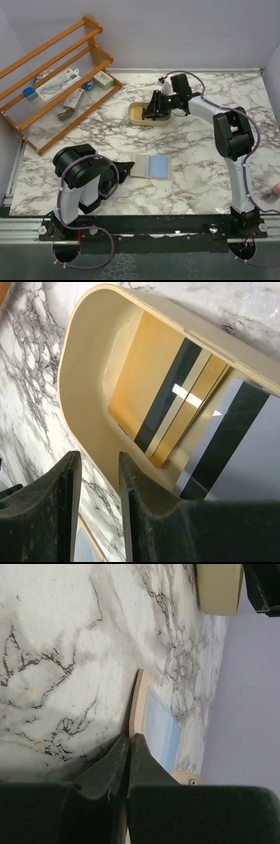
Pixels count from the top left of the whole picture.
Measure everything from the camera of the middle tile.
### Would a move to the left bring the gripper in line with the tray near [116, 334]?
nope

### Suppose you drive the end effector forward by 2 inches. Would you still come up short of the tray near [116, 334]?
yep

